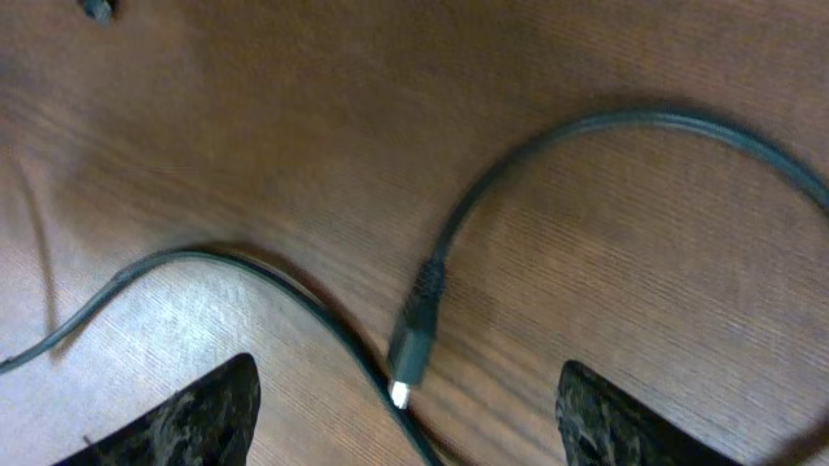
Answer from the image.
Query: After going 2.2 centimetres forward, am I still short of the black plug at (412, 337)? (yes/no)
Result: Yes.
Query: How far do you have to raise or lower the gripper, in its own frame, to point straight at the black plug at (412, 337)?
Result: Down by 2.3 centimetres.
